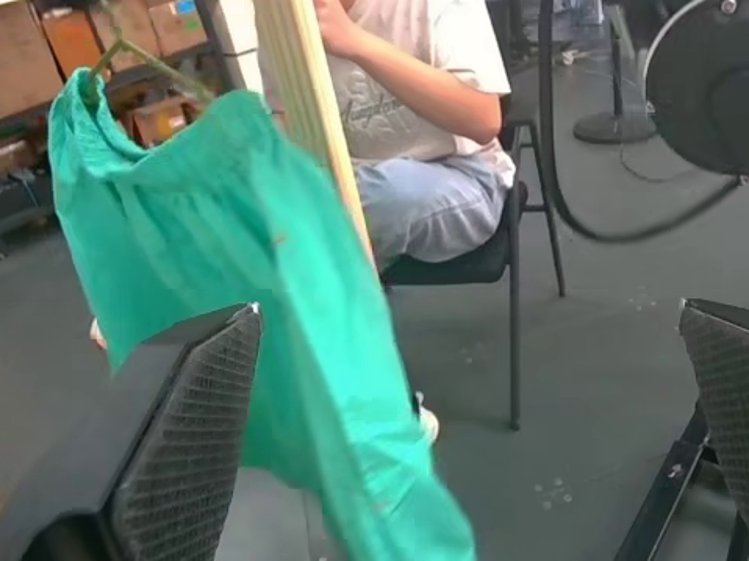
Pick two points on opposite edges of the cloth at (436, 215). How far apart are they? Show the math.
Actual span ≈ 16.9 cm
Endpoints: (428, 163), (443, 260)
Apparent span = sqrt((443 - 428)^2 + (260 - 163)^2) = 98 px
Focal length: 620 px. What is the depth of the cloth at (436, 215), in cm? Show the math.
Distance from the camera = focal length * actual span / apparent span = 620 * 16.9 / 98 = 106.9 cm
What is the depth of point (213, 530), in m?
0.081
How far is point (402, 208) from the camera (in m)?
0.995
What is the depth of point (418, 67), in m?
0.935
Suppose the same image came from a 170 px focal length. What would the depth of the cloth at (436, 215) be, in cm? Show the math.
Distance from the camera = focal length * actual span / apparent span = 170 * 16.9 / 98 = 29.3 cm
